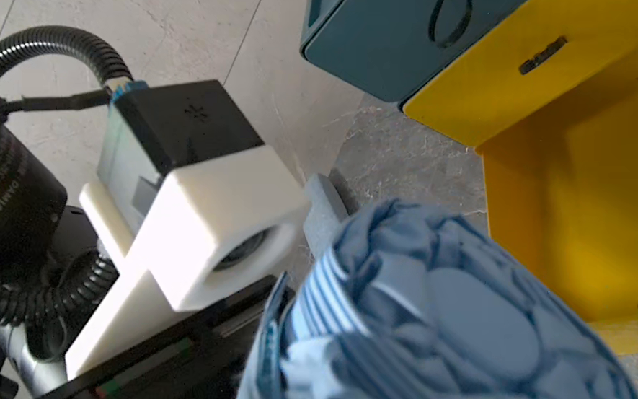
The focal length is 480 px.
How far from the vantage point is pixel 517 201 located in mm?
353

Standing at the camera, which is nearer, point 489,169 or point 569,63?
point 569,63

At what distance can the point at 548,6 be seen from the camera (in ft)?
0.763

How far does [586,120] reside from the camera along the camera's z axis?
1.137 ft

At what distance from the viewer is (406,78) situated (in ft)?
0.951

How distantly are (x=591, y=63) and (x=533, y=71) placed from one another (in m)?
0.033

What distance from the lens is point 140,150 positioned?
0.350 ft

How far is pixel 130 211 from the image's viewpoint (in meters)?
0.112

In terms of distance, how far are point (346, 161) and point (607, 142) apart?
0.400m

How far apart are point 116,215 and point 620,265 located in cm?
30.6

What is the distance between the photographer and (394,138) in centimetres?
59.1

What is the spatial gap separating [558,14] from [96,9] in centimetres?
57.9

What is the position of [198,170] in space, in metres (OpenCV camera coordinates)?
(-0.024, -0.006, 0.105)

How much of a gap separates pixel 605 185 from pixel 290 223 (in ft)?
0.970

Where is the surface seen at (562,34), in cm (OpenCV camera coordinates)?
(13.6, -8.5, 24.6)

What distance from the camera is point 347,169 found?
26.70 inches

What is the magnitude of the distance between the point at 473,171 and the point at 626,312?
19.1 cm

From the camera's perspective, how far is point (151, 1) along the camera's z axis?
650 millimetres

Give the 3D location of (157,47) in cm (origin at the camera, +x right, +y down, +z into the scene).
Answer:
(-20.9, -19.0, 66.8)
